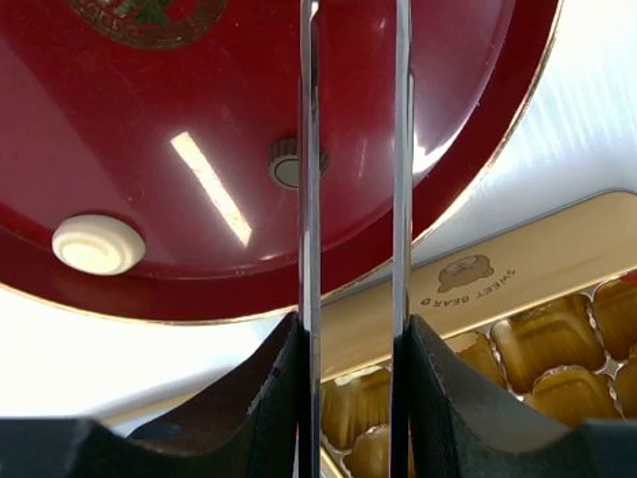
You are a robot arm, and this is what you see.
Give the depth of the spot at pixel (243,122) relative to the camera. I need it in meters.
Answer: 0.229 meters
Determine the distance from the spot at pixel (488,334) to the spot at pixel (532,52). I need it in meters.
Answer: 0.109 meters
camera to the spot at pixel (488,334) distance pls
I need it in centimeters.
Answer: 21.0 centimeters
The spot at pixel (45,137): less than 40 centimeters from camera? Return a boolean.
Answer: true
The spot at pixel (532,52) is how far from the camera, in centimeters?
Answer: 19.2 centimeters
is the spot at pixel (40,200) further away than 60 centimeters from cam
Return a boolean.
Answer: false
